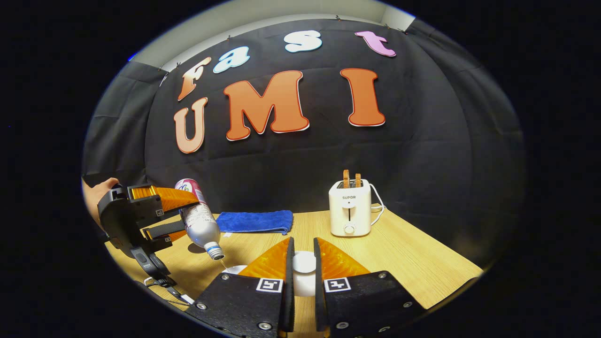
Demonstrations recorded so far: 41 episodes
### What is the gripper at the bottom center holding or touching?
It has a white, round-topped object between its orange fingers.

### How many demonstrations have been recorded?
41 episodes have been recorded so far.

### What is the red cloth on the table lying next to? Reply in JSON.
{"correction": "The cloth is blue, not red", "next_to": "a bottle"}

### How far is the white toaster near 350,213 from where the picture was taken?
38.0cm

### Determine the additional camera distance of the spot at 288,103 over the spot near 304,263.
44.1cm

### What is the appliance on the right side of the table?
A white toaster

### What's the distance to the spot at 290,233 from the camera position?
48.0cm

